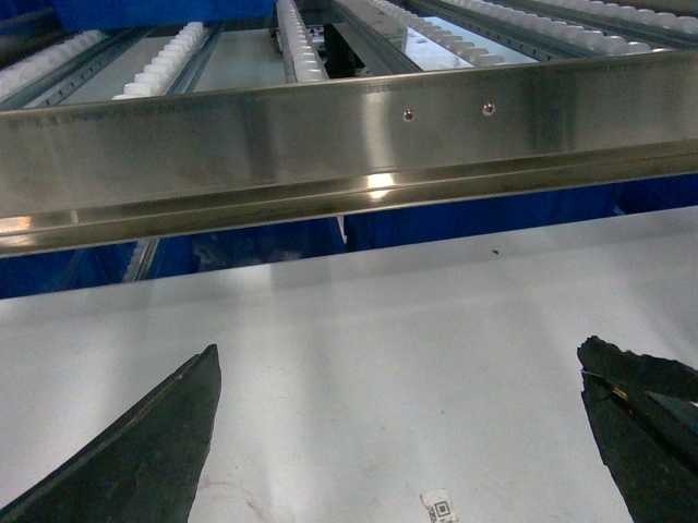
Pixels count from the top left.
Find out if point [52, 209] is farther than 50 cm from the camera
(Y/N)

N

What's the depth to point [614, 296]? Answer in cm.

37.8 cm

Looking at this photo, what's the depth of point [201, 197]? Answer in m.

0.313 m

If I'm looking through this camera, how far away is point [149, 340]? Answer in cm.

35.1 cm

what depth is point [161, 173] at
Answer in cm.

28.7 cm

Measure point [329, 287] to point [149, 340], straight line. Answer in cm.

15.1 cm

